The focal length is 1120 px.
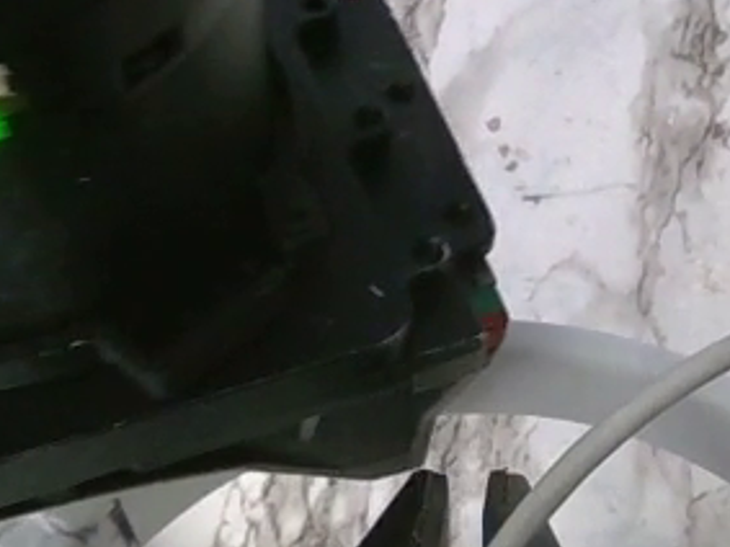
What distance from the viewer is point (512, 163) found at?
42.9 cm

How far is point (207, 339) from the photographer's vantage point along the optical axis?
0.394 ft

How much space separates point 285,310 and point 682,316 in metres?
0.286

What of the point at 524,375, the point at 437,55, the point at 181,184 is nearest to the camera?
the point at 181,184

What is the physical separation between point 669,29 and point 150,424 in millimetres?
344

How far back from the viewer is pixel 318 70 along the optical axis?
0.149m

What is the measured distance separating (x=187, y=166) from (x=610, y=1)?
35.3 cm

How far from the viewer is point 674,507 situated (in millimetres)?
368

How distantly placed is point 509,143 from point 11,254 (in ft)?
1.123

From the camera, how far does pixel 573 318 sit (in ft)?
1.318

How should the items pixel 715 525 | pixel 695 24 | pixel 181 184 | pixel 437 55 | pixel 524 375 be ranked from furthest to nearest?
1. pixel 437 55
2. pixel 695 24
3. pixel 715 525
4. pixel 524 375
5. pixel 181 184

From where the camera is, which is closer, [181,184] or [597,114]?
[181,184]

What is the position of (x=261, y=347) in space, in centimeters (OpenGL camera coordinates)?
(-1.1, -0.8, -12.4)

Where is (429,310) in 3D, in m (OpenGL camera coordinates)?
(0.008, -0.005, -0.133)

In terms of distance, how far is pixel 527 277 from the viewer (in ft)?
1.359

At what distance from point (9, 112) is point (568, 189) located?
0.342m

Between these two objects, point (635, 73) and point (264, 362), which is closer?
point (264, 362)

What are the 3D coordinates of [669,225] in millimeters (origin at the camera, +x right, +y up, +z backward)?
(111, 17, -396)

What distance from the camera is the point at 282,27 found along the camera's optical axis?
14.7 cm

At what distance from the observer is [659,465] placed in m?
0.374

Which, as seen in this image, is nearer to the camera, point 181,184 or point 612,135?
point 181,184

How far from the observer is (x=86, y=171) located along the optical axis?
3.95 inches
